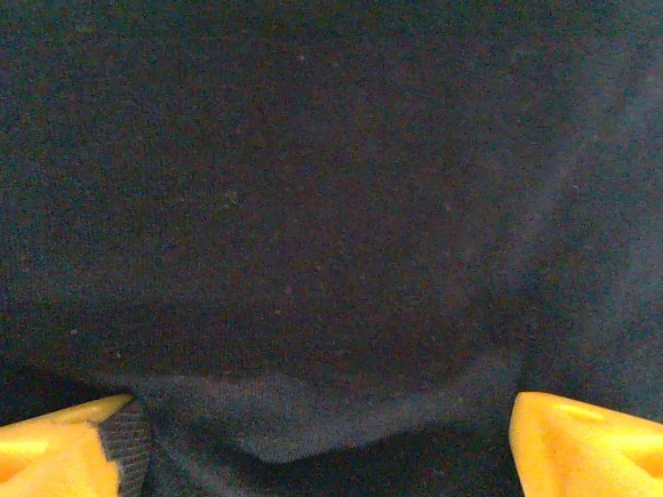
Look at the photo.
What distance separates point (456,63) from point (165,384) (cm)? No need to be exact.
roughly 9 cm
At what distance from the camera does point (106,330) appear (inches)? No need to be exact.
roughly 3 in
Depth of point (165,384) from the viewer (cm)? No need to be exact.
roughly 9 cm
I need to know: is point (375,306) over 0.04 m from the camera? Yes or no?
yes
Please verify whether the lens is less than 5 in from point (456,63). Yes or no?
yes
